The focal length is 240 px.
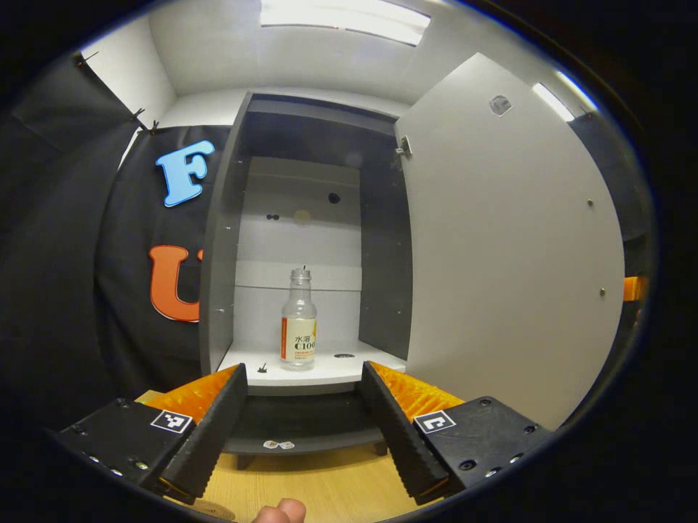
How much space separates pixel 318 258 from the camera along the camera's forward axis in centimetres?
60.6

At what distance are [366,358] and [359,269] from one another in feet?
0.943

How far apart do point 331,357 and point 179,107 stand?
1.990 meters

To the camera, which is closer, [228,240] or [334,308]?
[228,240]

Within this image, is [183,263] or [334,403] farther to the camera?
[183,263]

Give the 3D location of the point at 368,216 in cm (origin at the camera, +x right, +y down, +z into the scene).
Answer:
(5.3, -13.4, 61.0)

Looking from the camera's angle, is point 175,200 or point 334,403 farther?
point 175,200

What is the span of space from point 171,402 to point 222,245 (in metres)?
0.323

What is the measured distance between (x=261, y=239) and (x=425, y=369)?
495 millimetres

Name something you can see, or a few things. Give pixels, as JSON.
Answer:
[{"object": "cabinet", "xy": [226, 240]}]

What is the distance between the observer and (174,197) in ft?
2.148

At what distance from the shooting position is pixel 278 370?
323 mm

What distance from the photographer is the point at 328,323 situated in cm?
59.3

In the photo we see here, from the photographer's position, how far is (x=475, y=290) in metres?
0.270

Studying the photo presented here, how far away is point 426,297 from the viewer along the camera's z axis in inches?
14.43

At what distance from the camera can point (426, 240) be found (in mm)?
378

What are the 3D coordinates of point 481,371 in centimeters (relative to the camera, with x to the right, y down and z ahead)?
(17.5, 15.3, 22.9)

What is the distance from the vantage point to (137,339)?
505 millimetres
